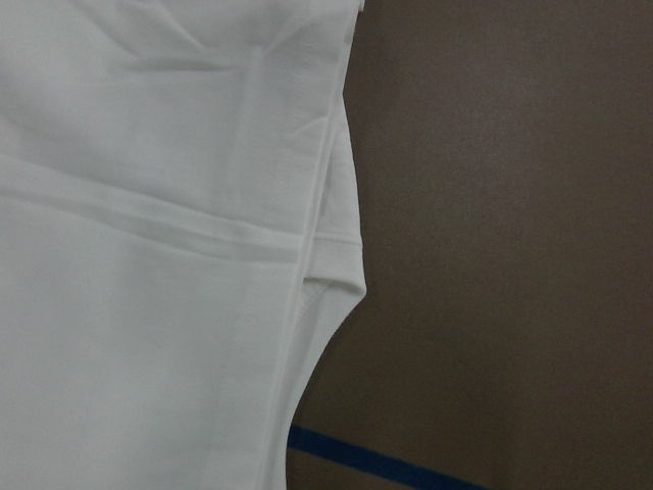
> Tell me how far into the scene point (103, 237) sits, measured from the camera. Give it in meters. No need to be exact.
Roughly 0.23 m.
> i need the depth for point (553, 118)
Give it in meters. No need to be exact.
Roughly 0.26 m.
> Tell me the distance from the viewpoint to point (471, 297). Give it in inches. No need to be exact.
Roughly 9 in.
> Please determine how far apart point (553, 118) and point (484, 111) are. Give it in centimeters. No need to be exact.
Roughly 4 cm.
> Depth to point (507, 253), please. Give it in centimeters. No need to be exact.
Roughly 24 cm.
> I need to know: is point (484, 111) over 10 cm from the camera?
Yes.
